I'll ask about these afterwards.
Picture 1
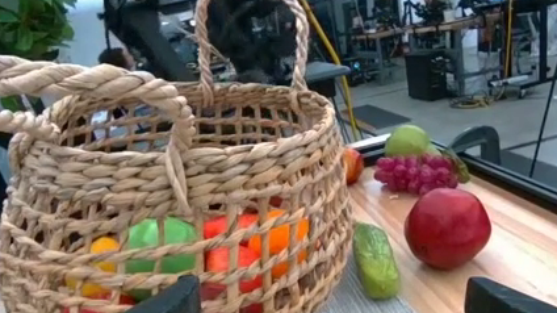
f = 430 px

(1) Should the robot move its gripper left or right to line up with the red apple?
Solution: Right
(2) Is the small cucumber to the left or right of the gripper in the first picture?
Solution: Right
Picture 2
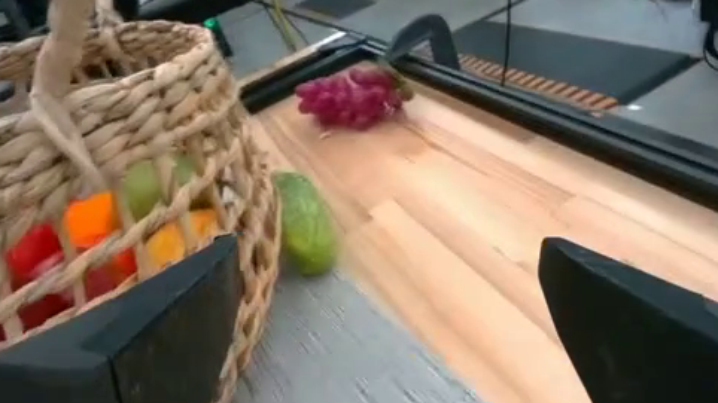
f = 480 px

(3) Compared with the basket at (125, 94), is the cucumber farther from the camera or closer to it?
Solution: Farther
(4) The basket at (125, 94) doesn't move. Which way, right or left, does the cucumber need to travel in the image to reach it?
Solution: Left
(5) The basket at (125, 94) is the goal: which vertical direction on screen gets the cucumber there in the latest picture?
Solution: Up
